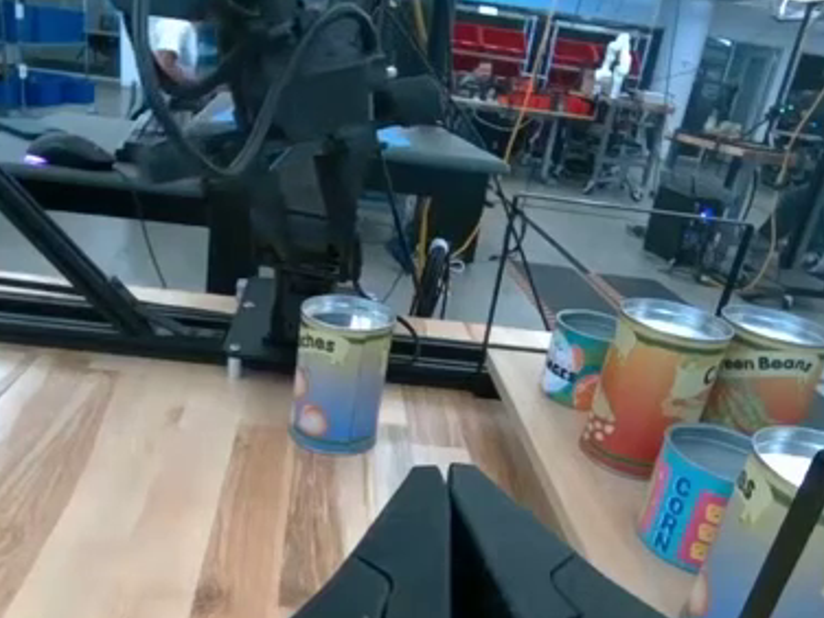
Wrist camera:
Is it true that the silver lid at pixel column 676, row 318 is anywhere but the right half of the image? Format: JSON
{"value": "no"}
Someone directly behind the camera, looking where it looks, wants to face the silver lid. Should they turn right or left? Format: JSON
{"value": "right"}
